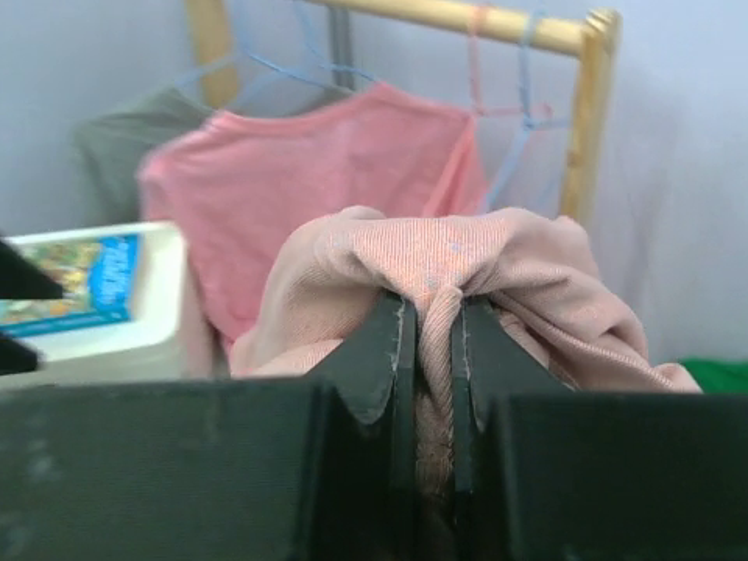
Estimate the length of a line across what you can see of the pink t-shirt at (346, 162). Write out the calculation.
Real span ≈ 37.0 cm
Edge pixels: (188, 248), (452, 106)
Apparent span = √((452 − 188)² + (248 − 106)²) = 300 px
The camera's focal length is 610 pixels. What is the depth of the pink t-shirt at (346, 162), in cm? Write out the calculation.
Distance = focal length × real span / apparent span = 610 × 37.0 / 300 = 75.2 cm
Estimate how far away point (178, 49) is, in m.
0.871
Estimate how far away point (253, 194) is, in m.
0.740
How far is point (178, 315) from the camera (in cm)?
66.1
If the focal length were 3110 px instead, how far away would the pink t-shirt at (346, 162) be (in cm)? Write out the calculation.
Distance = focal length × real span / apparent span = 3110 × 37.0 / 300 = 383.6 cm
